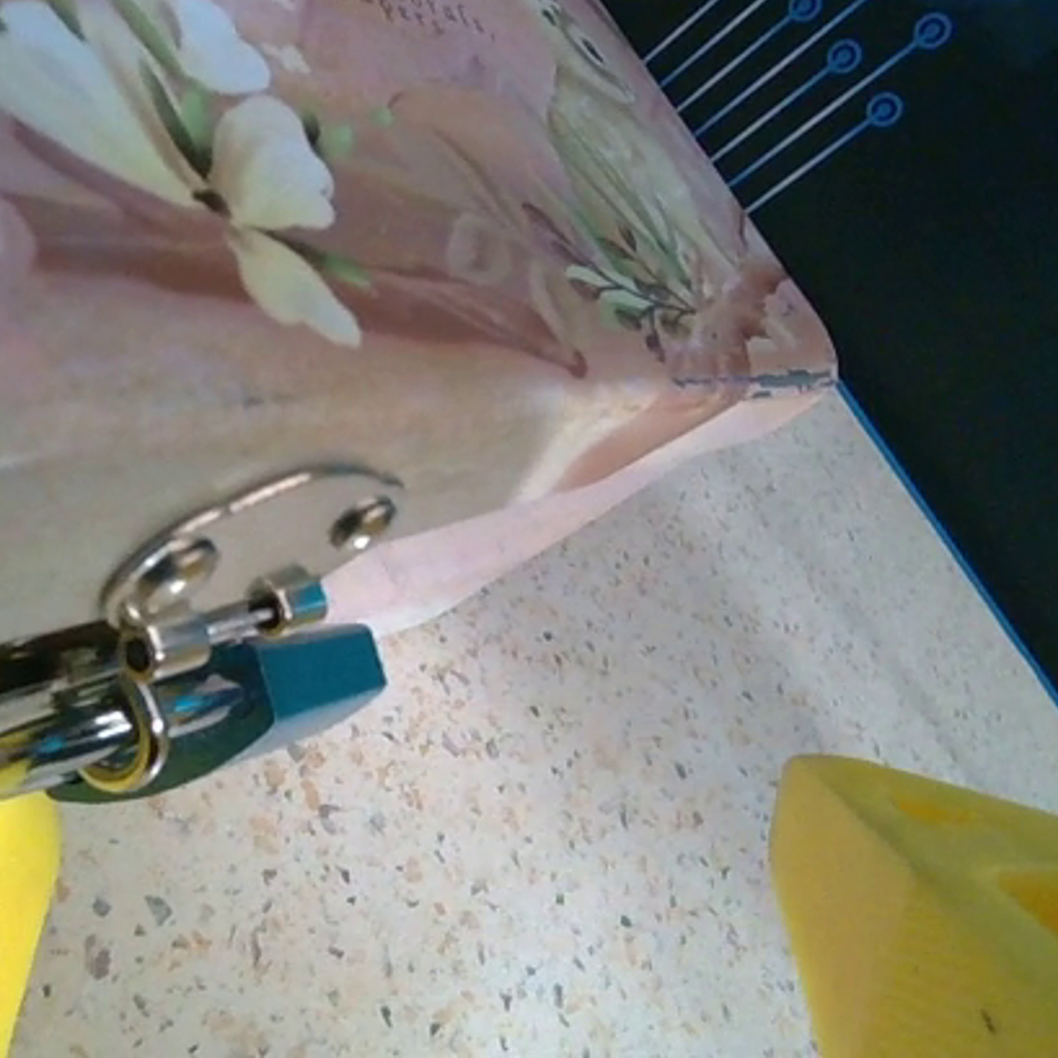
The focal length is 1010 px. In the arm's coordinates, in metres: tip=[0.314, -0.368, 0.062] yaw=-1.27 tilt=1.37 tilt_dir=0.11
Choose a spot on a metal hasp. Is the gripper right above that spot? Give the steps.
Metal hasp: at (84, 720)
Spot straight below the gripper: (127, 950)
Offset right in the image ≈ -0.033 m
Offset up in the image ≈ -0.004 m
Image right, in the arm's axes = (cos(yaw), sin(yaw)) = (cos(-1.27), sin(-1.27)) = (0.296, -0.955)
Image up, in the arm's axes = (-sin(yaw), cos(yaw)) = (0.955, 0.296)
Move = offset right × image right + offset up × image up = -0.033 × (0.296, -0.955) + (-0.004) × (0.955, 0.296) = (-0.014, 0.030) m
Goal = tip + move = (0.314, -0.368) + (-0.014, 0.030) = (0.300, -0.338) m
Distance to move = √((-0.014)² + 0.030²) = 0.033 m
Lined up (within 0.02 m)? 0.033 ≥ 0.02, so no
